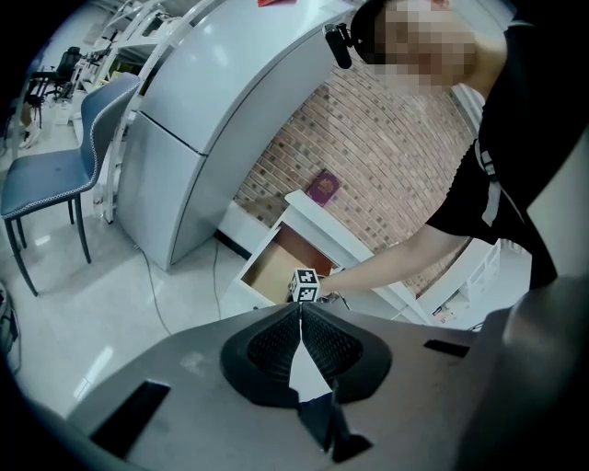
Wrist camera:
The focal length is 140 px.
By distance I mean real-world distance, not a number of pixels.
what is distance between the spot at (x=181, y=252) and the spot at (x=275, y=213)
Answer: 0.675 m
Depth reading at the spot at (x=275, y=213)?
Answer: 1.031 m
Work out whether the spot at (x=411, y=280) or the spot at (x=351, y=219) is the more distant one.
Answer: The spot at (x=411, y=280)
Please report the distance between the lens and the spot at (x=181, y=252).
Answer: 0.669 m
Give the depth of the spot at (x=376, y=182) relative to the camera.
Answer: 0.901 m
